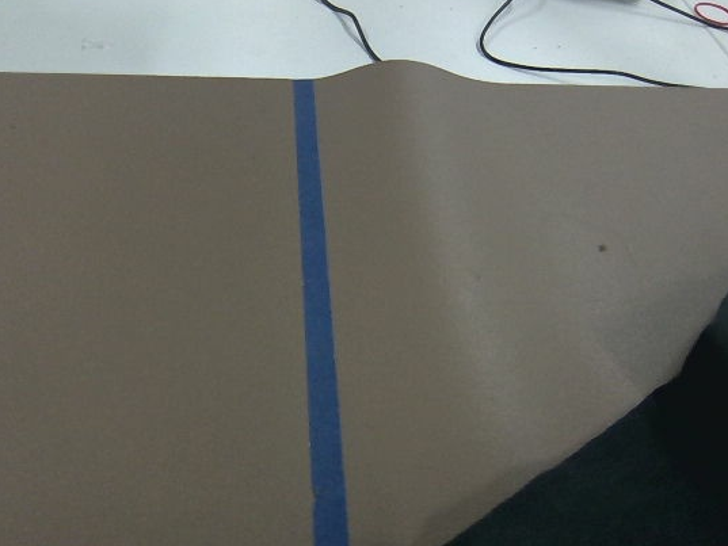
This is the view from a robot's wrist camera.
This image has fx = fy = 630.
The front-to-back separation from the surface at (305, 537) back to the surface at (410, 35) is 0.39 m.
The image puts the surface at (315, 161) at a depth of 0.28 m.
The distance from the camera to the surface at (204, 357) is 0.21 m.
